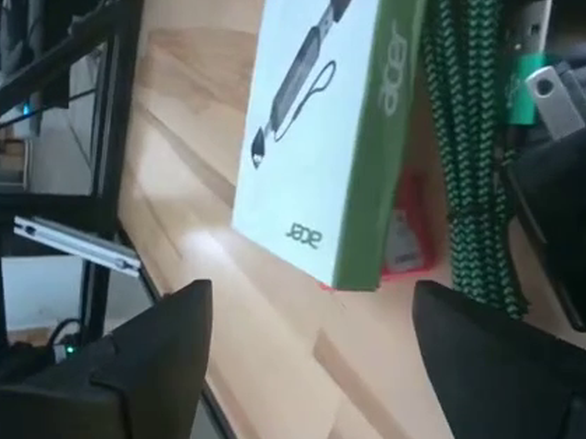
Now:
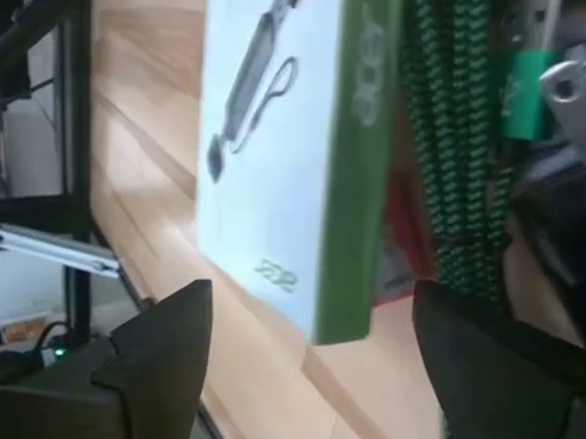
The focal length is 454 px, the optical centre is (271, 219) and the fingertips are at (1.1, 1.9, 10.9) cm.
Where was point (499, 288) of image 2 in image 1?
[505, 255]
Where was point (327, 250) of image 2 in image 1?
[351, 210]
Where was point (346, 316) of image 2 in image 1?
[360, 268]
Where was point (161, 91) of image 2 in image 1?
[201, 101]
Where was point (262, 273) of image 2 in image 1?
[292, 236]
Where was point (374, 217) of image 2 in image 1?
[389, 190]
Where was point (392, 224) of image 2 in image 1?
[405, 210]
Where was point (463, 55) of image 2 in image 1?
[476, 57]
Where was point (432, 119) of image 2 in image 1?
[451, 108]
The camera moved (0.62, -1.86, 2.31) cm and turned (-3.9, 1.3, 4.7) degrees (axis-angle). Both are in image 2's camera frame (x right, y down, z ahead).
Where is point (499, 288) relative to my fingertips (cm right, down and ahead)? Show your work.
In image 1: (505, 255)
Lens distortion: small
Without the rotation = (505, 255) rotated by (3.9, -1.3, -4.7) degrees = (493, 205)
Parallax in y = 205 − 288 = -83 px
Pixels from centre = 205 − 219 = -14 px
Depth = (focal length × move down − pixels from centre × move ahead) / parallax = (454 × (-1.86) − (-14) × 2.31) / (-83) = (-844.44 − (-32.34)) / (-83) = -812.1 / (-83) = 9.8 cm
Right of the camera = (x − centre x) × depth / focal length = (499 − 271) × 9.8 / 454 = 4.9 cm
Down from the camera = (y − centre y) × depth / focal length = (288 − 219) × 9.8 / 454 = 1.5 cm
From the fingertips = (right, down, depth) − fingertips = (4.9, 1.5, 9.8) − (1.1, 1.9, 10.9) = (3.8, -0.4, -1.1) cm
Would closing now pinch that exact spot? maybe
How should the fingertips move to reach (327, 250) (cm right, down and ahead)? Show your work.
In image 1: (351, 210)
Lens distortion: small
Without the rotation = (351, 210) rotated by (3.9, -1.3, -4.7) degrees = (338, 173)
Parallax in y = 173 − 250 = -77 px
Pixels from centre = 173 − 219 = -46 px
Depth = (focal length × move down − pixels from centre × move ahead) / parallax = (454 × (-1.86) − (-46) × 2.31) / (-77) = (-844.44 − (-106.26)) / (-77) = -738.18 / (-77) = 9.6 cm
Right of the camera = (x − centre x) × depth / focal length = (327 − 271) × 9.6 / 454 = 1.2 cm
Down from the camera = (y − centre y) × depth / focal length = (250 − 219) × 9.6 / 454 = 0.7 cm
From the fingertips = (right, down, depth) − fingertips = (1.2, 0.7, 9.6) − (1.1, 1.9, 10.9) = (0.1, -1.2, -1.3) cm
Would closing now pinch that exact spot? maybe
